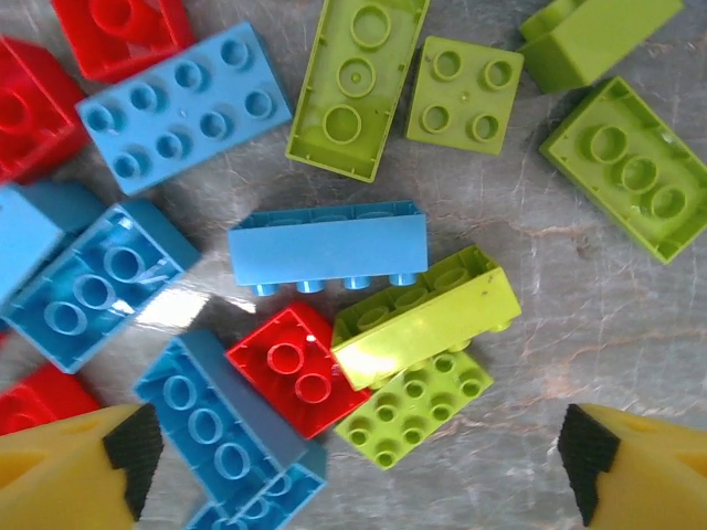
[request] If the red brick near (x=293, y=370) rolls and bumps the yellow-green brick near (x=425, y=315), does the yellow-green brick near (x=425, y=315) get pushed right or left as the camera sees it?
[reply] Right
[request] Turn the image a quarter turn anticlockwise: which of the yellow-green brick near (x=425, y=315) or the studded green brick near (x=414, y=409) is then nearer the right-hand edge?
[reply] The studded green brick
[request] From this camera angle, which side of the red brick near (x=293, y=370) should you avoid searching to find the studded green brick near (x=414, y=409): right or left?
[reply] Left
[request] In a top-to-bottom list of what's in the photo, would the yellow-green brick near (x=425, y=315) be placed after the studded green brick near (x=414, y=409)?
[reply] No
